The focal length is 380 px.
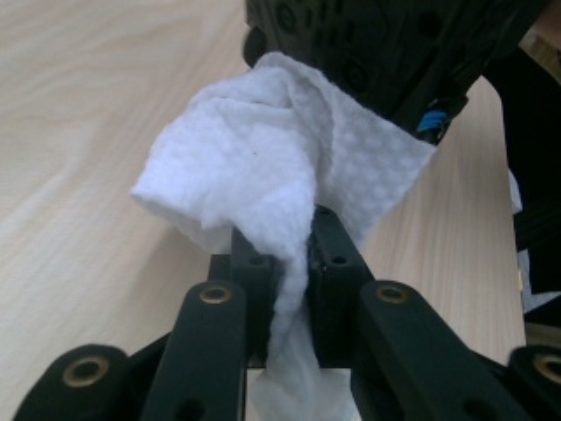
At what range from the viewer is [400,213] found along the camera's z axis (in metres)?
0.216

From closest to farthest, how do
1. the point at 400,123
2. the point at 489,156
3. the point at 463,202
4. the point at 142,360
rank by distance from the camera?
the point at 142,360, the point at 400,123, the point at 463,202, the point at 489,156

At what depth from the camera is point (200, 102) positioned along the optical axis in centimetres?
10.1

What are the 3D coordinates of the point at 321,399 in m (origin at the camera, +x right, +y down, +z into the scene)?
(0.009, 0.043, 0.089)

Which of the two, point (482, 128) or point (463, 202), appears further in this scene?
point (482, 128)

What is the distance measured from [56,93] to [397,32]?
0.136 m

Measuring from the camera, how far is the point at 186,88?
0.184 meters

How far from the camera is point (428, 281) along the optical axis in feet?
0.652

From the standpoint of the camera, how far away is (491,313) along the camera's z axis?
0.693ft

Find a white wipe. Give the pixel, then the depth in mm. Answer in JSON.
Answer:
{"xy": [269, 165], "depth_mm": 92}

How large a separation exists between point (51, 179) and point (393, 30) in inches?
4.70

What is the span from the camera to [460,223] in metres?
0.239

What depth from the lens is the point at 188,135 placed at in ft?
0.320

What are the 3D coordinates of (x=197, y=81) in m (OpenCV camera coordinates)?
(-0.042, -0.065, 0.190)

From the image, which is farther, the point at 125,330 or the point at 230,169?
the point at 125,330

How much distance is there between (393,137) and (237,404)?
0.064 metres

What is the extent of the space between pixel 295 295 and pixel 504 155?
0.298 meters

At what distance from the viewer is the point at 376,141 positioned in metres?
0.088
